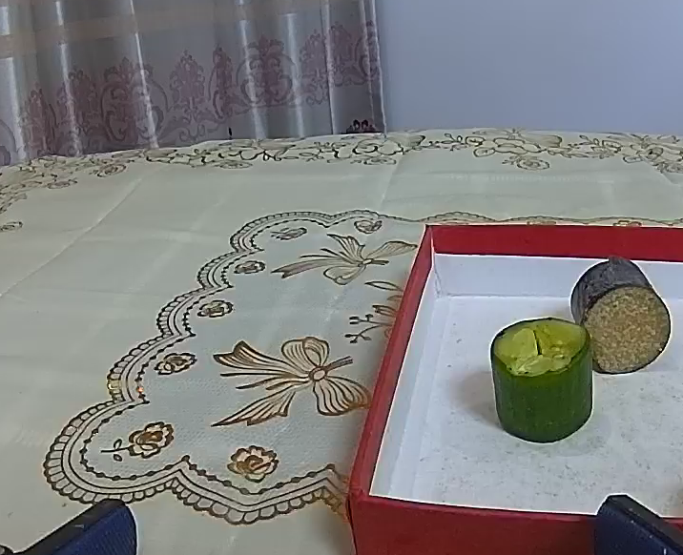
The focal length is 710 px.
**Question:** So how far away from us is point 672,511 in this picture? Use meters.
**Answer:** 0.187 meters

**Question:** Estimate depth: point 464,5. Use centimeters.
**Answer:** 122.6 centimeters

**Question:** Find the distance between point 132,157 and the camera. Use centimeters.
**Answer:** 67.3 centimeters

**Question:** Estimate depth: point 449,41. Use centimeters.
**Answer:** 127.0 centimeters

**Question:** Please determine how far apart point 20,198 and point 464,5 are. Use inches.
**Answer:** 36.5 inches

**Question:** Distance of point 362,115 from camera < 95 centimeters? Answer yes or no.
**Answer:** no

